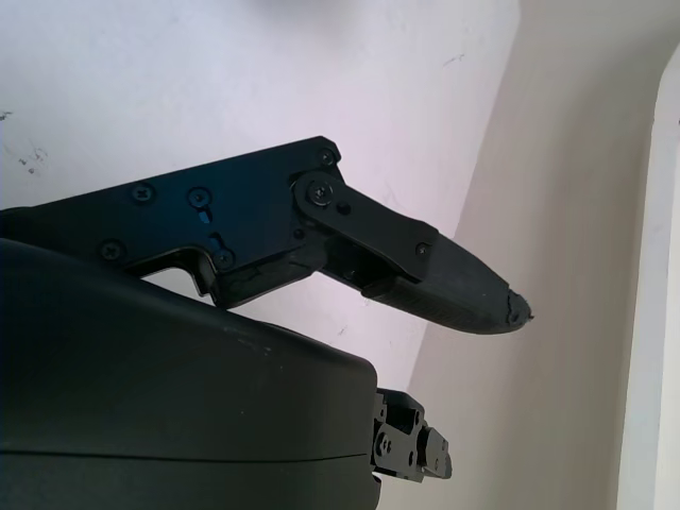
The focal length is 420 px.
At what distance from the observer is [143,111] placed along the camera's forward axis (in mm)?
192

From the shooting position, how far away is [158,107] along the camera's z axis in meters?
0.20

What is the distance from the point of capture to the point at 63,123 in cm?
16.6

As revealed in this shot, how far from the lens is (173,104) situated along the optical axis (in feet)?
0.67

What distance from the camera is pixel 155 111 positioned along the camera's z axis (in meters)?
0.20
